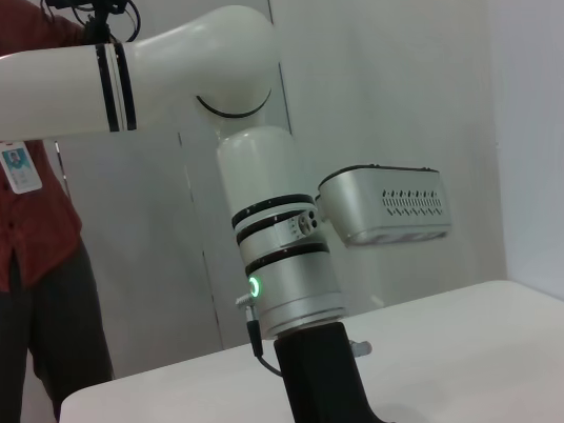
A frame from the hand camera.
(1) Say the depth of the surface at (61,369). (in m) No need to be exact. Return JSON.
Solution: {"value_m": 1.3}
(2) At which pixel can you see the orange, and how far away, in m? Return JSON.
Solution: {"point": null, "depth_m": null}
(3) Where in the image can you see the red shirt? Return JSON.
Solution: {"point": [14, 219]}
